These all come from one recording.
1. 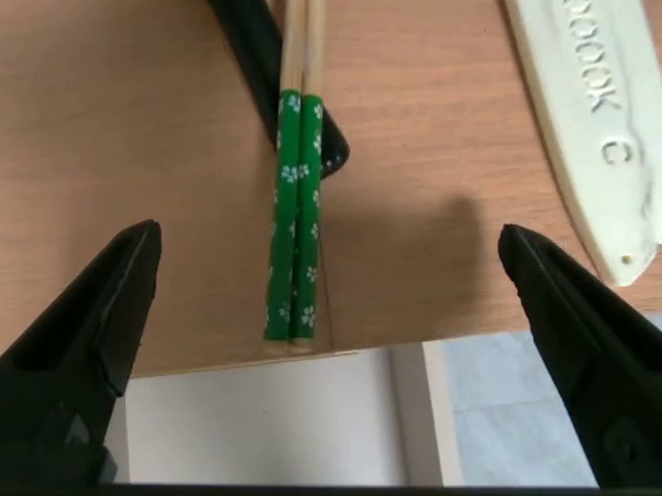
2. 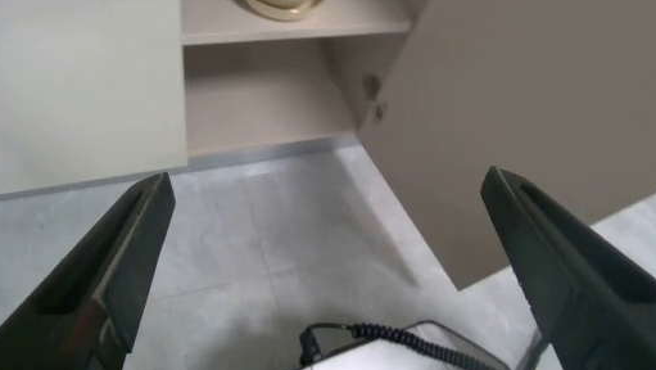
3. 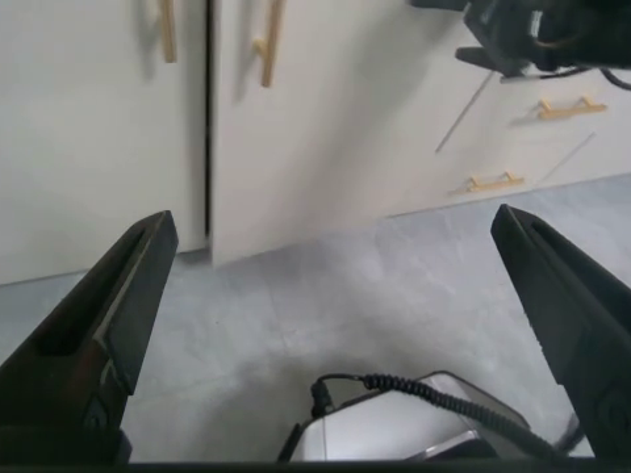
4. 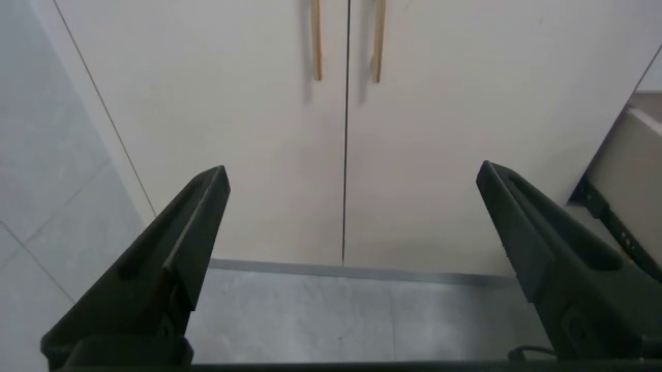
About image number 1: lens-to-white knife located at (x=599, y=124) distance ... 154 mm
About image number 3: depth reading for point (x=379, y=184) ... 781 mm
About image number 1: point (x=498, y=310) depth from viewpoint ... 144 mm
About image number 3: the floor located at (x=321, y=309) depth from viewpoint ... 887 mm
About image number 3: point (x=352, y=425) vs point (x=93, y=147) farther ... Point (x=352, y=425)
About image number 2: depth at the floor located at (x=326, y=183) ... 971 mm
